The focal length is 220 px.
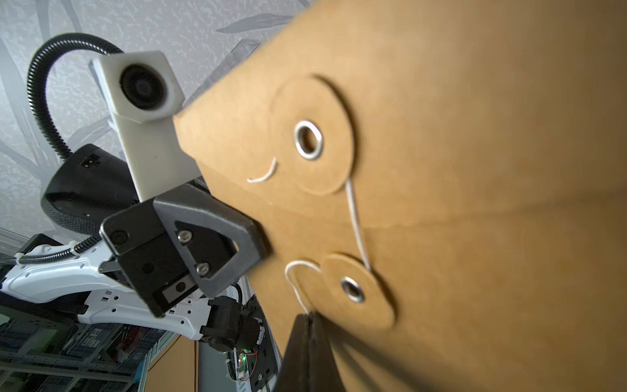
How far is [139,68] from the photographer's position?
11.7cm

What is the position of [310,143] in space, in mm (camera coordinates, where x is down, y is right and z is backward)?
(-12, 1, -52)

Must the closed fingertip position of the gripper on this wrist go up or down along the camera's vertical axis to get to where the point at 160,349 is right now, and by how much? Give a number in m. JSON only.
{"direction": "down", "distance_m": 0.440}

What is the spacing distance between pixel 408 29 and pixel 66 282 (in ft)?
1.31

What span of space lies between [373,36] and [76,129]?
28.61 inches

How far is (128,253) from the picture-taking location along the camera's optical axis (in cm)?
12.5

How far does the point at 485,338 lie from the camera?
46mm

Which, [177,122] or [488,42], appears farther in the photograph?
[177,122]

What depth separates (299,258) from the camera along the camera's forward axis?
0.08 metres

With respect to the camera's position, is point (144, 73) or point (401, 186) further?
point (144, 73)

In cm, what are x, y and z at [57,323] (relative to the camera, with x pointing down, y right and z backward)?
(17.1, -36.0, -31.9)

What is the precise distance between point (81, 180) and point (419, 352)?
0.24 meters

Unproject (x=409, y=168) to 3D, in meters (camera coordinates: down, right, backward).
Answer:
(-0.005, 0.019, -0.041)

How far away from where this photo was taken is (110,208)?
0.595 feet

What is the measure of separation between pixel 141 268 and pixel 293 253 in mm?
104

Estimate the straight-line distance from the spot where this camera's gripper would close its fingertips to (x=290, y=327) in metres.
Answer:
0.03

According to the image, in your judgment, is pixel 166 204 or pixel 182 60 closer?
pixel 166 204

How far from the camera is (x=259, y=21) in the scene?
0.56 metres

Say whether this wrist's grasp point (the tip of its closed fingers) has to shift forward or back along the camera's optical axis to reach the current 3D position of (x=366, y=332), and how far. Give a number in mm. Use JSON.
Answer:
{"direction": "back", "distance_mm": 22}

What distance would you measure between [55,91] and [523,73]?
743 millimetres

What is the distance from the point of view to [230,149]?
7.8 cm

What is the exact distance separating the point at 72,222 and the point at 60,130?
20.09 inches

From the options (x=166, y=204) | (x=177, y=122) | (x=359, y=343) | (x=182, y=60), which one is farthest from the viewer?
(x=182, y=60)

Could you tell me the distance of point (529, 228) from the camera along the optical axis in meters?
0.03

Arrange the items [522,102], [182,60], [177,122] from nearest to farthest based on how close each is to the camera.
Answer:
[522,102] → [177,122] → [182,60]

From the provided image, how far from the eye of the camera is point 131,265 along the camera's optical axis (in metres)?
0.13

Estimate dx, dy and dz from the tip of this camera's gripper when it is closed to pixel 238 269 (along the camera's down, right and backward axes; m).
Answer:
(-0.018, -0.034, -0.013)
